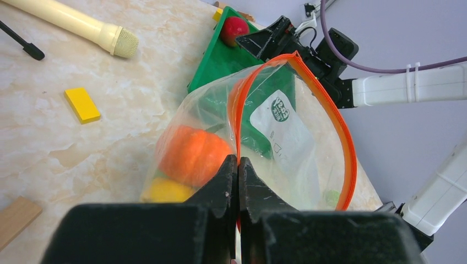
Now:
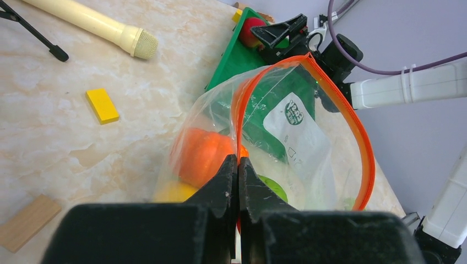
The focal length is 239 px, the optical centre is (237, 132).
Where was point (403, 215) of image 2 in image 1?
[381, 204]
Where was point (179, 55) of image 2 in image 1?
[160, 54]
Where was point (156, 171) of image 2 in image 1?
[140, 170]
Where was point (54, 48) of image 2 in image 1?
[29, 46]
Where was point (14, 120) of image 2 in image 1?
out of view
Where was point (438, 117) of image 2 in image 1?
[409, 111]
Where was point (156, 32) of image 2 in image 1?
[136, 30]
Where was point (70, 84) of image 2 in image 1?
[47, 84]
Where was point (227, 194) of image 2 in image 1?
on the gripper
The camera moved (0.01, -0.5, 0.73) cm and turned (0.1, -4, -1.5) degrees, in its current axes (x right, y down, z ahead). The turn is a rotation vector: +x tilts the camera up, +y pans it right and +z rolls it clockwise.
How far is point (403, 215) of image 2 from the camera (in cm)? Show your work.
Same point in image 1: (381, 204)
Lens distortion: small
Without the rotation = (381, 204) rotated by (-0.1, 4, 1.5) degrees = (403, 212)
Disparity in y = 212 - 215 = -3 px, too small to triangulate
Estimated depth ≈ 67.8 cm
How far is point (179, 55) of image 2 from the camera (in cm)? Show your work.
Same point in image 1: (160, 54)
Lens distortion: small
Without the rotation = (160, 54) rotated by (-0.1, 4, 1.5) degrees = (180, 54)
Disparity in x = 180 - 179 = 1 px, too small to triangulate
Estimated depth ≈ 48.0 cm
